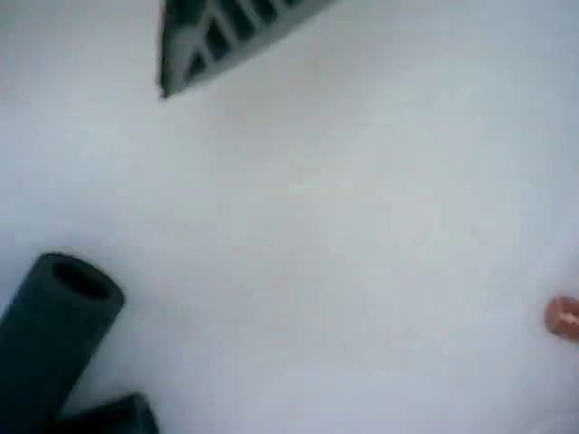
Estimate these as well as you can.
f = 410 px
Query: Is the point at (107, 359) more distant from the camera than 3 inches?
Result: yes
